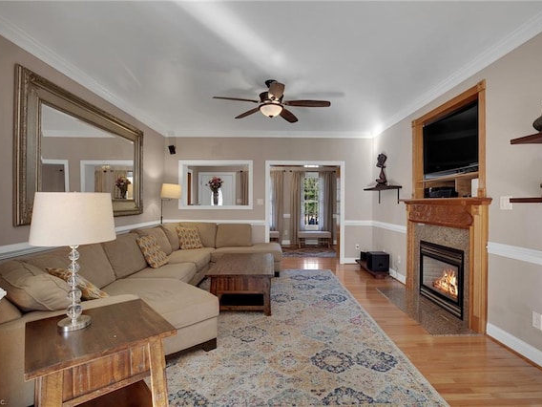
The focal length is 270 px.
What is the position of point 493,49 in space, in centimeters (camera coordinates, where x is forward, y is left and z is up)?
(243, -205, 142)

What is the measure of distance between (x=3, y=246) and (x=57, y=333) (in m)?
1.45

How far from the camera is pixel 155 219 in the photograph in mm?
5065

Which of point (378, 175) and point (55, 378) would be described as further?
point (378, 175)

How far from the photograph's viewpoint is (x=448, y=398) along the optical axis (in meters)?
1.74

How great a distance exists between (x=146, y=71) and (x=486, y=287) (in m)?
4.13

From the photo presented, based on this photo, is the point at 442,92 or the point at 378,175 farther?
the point at 378,175

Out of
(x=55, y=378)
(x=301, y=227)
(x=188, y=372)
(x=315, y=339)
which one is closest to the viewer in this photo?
(x=55, y=378)

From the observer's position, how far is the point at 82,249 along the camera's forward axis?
2.73 meters

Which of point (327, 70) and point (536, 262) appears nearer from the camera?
point (536, 262)

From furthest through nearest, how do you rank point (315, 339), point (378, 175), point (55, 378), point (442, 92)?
point (378, 175) > point (442, 92) > point (315, 339) > point (55, 378)

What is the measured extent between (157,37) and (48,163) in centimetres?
158

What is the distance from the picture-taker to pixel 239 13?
2013mm

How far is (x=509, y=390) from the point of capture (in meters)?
1.81

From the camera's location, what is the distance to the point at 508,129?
7.64ft

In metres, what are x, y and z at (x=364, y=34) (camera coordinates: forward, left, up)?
(2.26, -0.79, 1.42)

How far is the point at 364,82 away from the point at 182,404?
351 cm

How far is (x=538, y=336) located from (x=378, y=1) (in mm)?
2792

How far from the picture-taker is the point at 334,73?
9.62ft

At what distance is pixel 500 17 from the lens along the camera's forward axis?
204cm

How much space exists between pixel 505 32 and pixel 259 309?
11.5ft

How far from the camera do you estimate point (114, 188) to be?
3.79m

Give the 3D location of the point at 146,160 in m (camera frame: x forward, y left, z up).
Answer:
(4.70, 2.14, 0.75)
